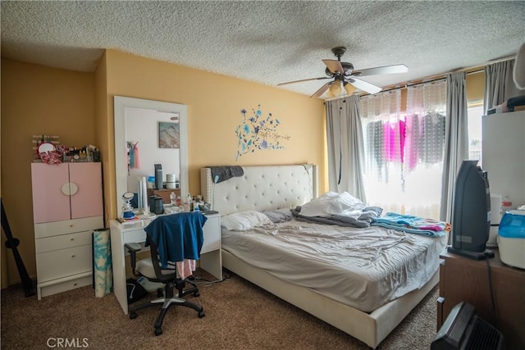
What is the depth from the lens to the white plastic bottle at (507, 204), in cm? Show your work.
Edge pixels: (503, 196), (503, 214)
Real size across the line of sight ~ 11.1 cm
Size in the image = 214 - 196 = 18 px
Focal length ~ 260 px
Depth = focal length * real size / size in the image = 260 * 11.1 / 18 = 160.3 cm
